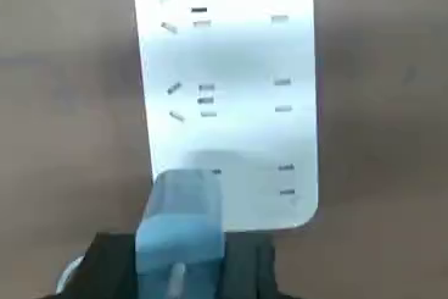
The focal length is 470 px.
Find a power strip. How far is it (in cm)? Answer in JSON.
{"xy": [219, 20], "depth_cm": 22.3}
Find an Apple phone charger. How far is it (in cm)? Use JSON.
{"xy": [180, 233], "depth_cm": 13.3}
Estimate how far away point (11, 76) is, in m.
0.243
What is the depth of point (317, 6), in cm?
23.2
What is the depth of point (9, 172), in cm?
25.4
